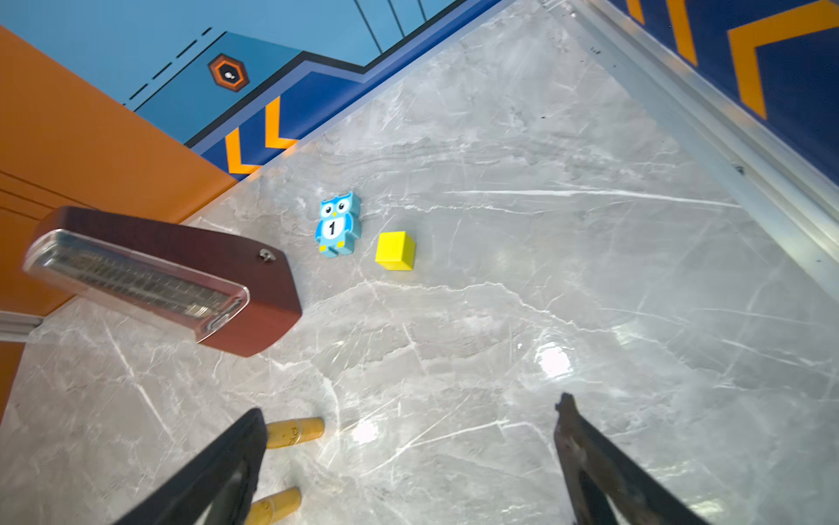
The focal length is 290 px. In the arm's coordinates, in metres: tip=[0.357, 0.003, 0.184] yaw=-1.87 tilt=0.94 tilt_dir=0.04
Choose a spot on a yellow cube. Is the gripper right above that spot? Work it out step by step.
Yellow cube: pixel (397, 246)
Spot straight below the gripper: (496, 405)
Gap right in the picture ≈ -0.076 m
Gap up in the picture ≈ 0.130 m
Picture right, in the arm's axes = (cos(yaw), sin(yaw)) = (cos(-1.87), sin(-1.87)) = (-0.295, -0.956)
Picture up, in the arm's axes = (-sin(yaw), cos(yaw)) = (0.956, -0.295)
Move = gap right * picture right + gap up * picture up = -0.076 * (-0.295, -0.956) + 0.130 * (0.956, -0.295) = (0.147, 0.034) m
Target = tip + move = (0.357, 0.003) + (0.147, 0.034) = (0.504, 0.037) m
Distance to move = sqrt(0.147^2 + 0.034^2) = 0.151 m
Lined up (within 0.02 m)? 0.151 >= 0.02, so no
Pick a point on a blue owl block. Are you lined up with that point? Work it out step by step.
Blue owl block: pixel (339, 226)
Spot straight below the gripper: (496, 405)
Gap right in the picture ≈ -0.158 m
Gap up in the picture ≈ 0.172 m
Picture right, in the arm's axes = (cos(yaw), sin(yaw)) = (cos(-1.87), sin(-1.87)) = (-0.295, -0.956)
Picture up, in the arm's axes = (-sin(yaw), cos(yaw)) = (0.956, -0.295)
Move = gap right * picture right + gap up * picture up = -0.158 * (-0.295, -0.956) + 0.172 * (0.956, -0.295) = (0.211, 0.100) m
Target = tip + move = (0.357, 0.003) + (0.211, 0.100) = (0.568, 0.103) m
Distance to move = sqrt(0.211^2 + 0.100^2) = 0.233 m
Lined up (within 0.02 m)? 0.233 >= 0.02, so no
